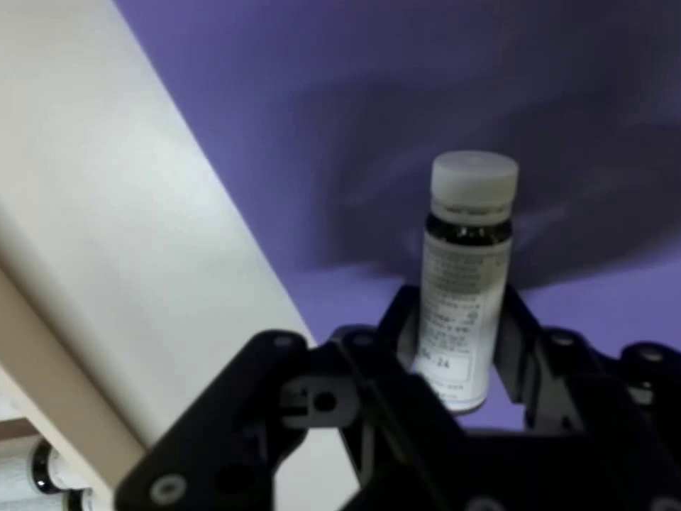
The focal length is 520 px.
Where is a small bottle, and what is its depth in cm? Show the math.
Location: (467, 277)
Opposite edges: (420, 278), (505, 286)
Size in pixels = √((505 - 420)² + (286 - 278)²) = 85 px
True size ≈ 2.4 cm
Distance from the camera = focal length × true size / size in pixels = 520 × 2.4 / 85 = 14.7 cm
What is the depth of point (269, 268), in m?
0.17
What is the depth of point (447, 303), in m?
0.15
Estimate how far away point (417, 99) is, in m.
0.14
